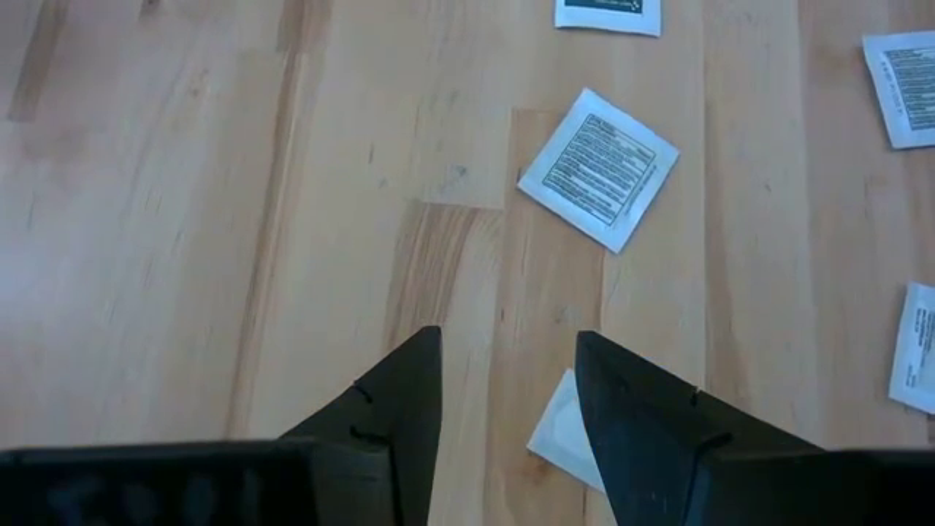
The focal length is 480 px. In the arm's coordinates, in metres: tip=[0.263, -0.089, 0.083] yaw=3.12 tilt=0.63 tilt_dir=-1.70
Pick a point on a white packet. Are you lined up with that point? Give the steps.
White packet: pixel (563, 430)
Spot straight below the gripper: (482, 370)
Offset right in the picture ≈ 0.031 m
Offset up in the picture ≈ -0.022 m
Picture right, in the arm's axes = (cos(yaw), sin(yaw)) = (cos(3.12), sin(3.12)) = (-1.000, 0.022)
Picture up, in the arm's axes = (-sin(yaw), cos(yaw)) = (-0.022, -1.000)
Move = offset right * picture right + offset up * picture up = 0.031 * (-1.000, 0.022) + (-0.022) * (-0.022, -1.000) = (-0.031, 0.023) m
Goal = tip + move = (0.263, -0.089) + (-0.031, 0.023) = (0.232, -0.066) m
Distance to move = sqrt((-0.031)^2 + 0.023^2) = 0.039 m
Lined up (within 0.02 m)? 0.039 >= 0.02, so no
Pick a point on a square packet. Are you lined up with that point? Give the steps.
Square packet: pixel (598, 167)
Spot straight below the gripper: (482, 370)
Offset right in the picture ≈ 0.051 m
Offset up in the picture ≈ 0.085 m
Picture right, in the arm's axes = (cos(yaw), sin(yaw)) = (cos(3.12), sin(3.12)) = (-1.000, 0.022)
Picture up, in the arm's axes = (-sin(yaw), cos(yaw)) = (-0.022, -1.000)
Move = offset right * picture right + offset up * picture up = 0.051 * (-1.000, 0.022) + 0.085 * (-0.022, -1.000) = (-0.053, -0.084) m
Goal = tip + move = (0.263, -0.089) + (-0.053, -0.084) = (0.210, -0.173) m
Distance to move = sqrt((-0.053)^2 + (-0.084)^2) = 0.099 m
Lined up (within 0.02 m)? 0.099 >= 0.02, so no
